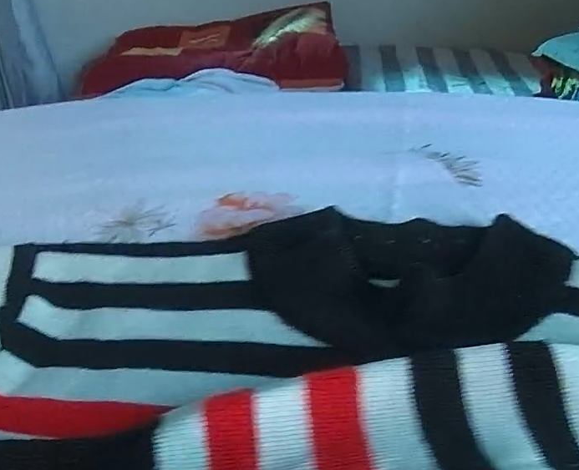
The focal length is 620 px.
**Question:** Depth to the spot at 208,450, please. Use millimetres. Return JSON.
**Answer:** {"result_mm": 190}

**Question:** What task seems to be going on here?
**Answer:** Someone seems to be folding or laying out a piece of clothing.

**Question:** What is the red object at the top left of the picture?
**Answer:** A red patterned pillow

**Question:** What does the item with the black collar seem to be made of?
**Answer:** It seems to be made of knitted fabric.

